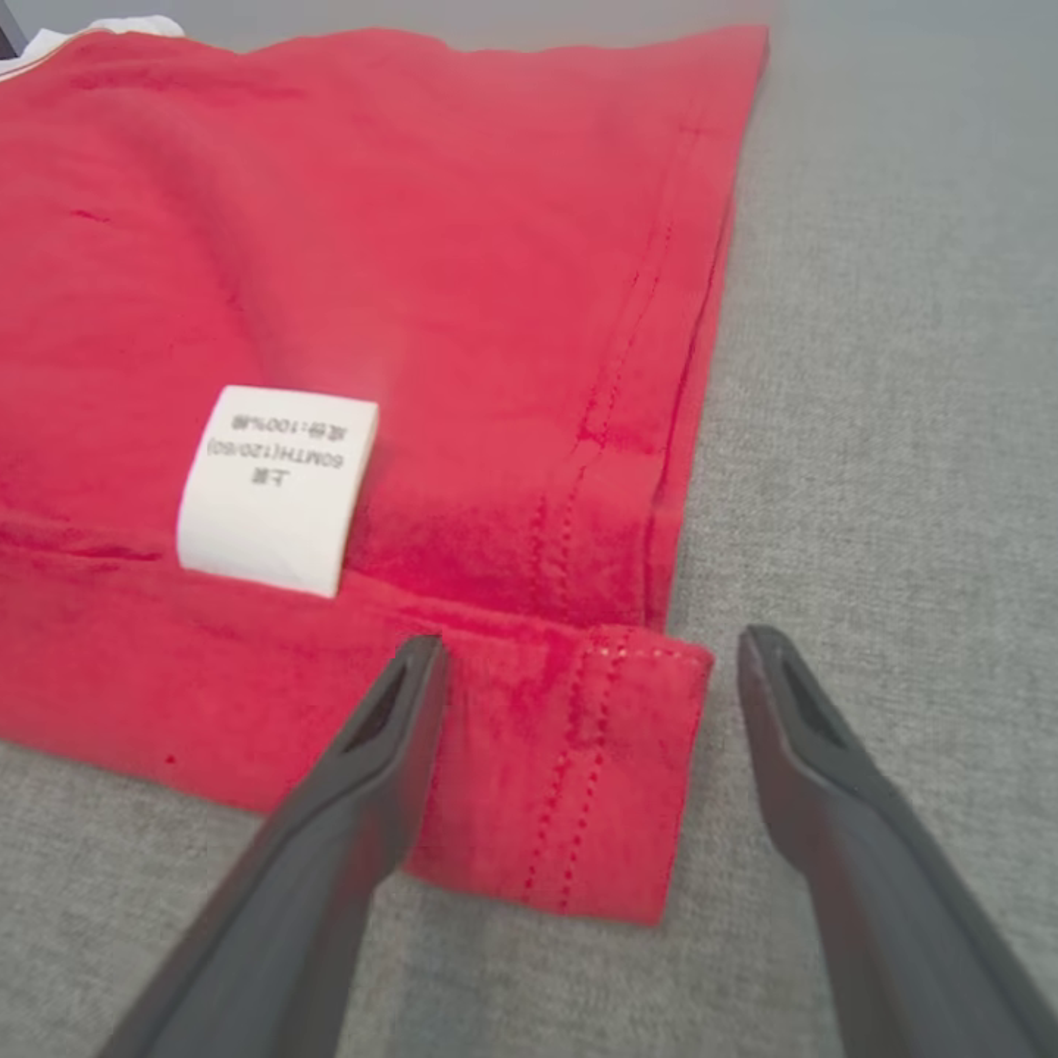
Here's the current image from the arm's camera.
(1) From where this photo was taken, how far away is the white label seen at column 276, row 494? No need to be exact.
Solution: 11 cm.
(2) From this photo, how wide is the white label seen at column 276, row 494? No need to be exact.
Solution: 3 cm.
